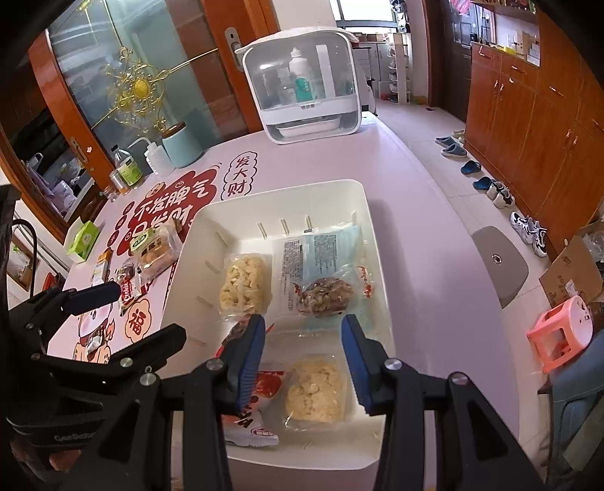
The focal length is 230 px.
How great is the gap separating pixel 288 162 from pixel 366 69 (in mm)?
2897

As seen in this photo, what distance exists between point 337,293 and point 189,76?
2.577ft

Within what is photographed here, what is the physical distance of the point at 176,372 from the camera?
0.223m

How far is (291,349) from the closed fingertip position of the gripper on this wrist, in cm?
15.2

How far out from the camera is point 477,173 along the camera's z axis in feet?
4.423

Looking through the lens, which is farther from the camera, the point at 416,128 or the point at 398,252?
the point at 416,128

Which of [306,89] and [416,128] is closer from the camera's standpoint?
[306,89]

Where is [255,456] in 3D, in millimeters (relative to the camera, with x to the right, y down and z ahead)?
(-52, 215, 182)

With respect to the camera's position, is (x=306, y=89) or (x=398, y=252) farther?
(x=306, y=89)

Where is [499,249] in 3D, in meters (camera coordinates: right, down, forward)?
(0.691, -0.036, 0.587)

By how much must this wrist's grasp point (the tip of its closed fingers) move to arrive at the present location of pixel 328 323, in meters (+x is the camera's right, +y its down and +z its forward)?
(0.029, 0.034, 0.122)

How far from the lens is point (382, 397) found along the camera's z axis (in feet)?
0.214

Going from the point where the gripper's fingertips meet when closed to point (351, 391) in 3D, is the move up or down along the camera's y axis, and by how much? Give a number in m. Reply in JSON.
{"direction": "down", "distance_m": 0.107}

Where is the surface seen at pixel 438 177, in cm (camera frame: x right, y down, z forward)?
(98.8, -60.3, 139.5)

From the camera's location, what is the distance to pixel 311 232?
0.358 m

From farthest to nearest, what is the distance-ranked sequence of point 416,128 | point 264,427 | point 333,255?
point 416,128, point 333,255, point 264,427

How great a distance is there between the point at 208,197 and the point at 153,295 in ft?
0.840

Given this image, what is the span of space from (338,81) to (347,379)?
0.565 meters

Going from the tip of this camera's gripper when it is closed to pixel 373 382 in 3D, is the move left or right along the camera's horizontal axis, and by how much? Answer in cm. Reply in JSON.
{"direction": "right", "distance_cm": 2.4}

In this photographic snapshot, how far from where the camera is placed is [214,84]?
54.0 centimetres

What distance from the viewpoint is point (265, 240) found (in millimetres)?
371

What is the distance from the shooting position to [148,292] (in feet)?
1.217

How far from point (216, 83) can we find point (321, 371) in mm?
803

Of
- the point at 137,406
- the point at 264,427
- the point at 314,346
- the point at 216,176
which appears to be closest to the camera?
the point at 137,406

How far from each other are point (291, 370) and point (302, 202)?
22.0 centimetres

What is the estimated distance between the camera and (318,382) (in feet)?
0.698

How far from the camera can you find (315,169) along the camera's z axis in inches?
18.18
